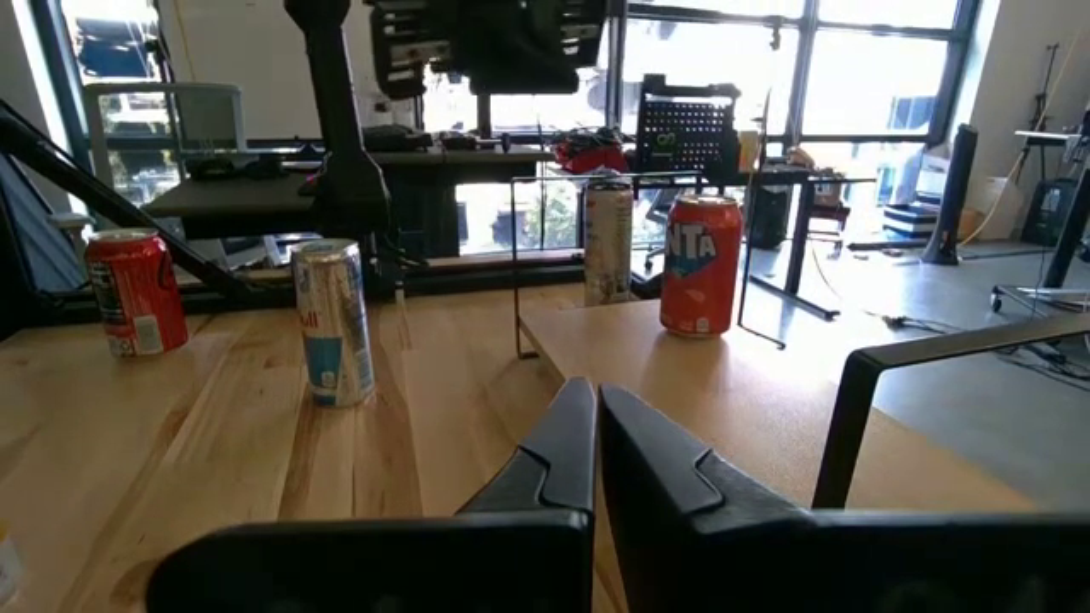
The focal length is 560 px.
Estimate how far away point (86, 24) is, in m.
2.875
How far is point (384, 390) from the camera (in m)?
0.500
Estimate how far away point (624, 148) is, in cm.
279.0
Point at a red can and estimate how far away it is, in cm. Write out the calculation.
Location: (130, 269)
Endpoints: (121, 230), (150, 353)
Apparent size = √((150 - 121)² + (353 - 230)²) = 126 px
Actual size ≈ 11.9 cm
Depth = focal length · actual size / apparent size = 560 · 11.9 / 126 = 52.9 cm
